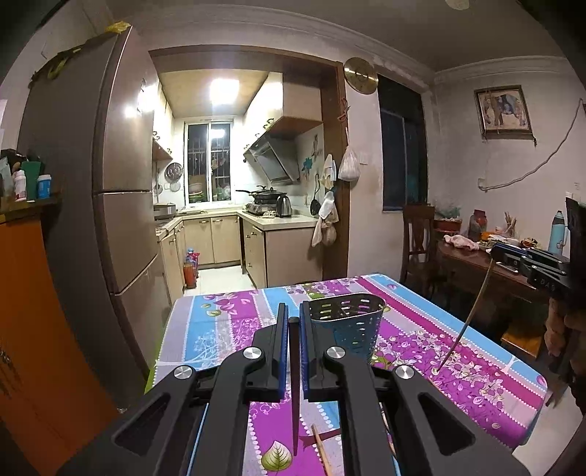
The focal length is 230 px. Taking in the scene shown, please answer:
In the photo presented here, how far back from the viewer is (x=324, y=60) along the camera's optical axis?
1277 mm

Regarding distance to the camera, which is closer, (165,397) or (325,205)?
(165,397)

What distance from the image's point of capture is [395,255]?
1963 mm

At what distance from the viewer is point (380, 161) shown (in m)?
1.66

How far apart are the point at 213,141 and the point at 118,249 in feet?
10.32

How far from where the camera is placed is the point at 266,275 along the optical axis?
72.83 inches

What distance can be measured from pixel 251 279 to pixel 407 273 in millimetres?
1757

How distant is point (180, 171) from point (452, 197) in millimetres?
3643

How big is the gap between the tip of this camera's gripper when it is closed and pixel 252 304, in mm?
551

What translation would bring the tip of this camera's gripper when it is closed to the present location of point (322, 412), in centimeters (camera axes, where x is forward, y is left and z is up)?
(16.6, -5.0, -23.1)

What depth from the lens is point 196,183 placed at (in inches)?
127.36

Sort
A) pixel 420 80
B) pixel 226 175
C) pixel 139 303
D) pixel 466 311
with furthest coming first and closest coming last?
pixel 226 175
pixel 420 80
pixel 466 311
pixel 139 303

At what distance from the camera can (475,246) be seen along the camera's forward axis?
108.4 cm

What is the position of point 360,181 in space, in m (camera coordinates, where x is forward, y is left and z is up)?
(1.624, -0.522, 0.521)

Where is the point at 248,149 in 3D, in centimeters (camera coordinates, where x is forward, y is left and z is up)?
(283.2, 59.7, 136.8)

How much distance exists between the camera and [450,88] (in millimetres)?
1526

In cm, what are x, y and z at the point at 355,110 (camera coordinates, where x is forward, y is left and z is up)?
(147.1, -49.2, 108.9)

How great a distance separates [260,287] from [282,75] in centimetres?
195.3

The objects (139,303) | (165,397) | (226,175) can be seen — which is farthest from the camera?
(226,175)

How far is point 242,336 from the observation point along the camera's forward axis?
0.51m

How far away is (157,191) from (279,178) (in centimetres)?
190.1

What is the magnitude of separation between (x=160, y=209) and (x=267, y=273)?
1.78 m

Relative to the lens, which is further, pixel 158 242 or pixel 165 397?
pixel 158 242

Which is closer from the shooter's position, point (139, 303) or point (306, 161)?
point (139, 303)

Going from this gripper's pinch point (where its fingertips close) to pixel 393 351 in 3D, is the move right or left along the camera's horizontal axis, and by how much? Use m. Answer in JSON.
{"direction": "right", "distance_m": 0.225}

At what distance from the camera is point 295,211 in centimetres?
259.0

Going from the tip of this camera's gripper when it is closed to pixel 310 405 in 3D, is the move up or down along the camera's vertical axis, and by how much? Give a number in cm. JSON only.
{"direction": "down", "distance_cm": 22.6}
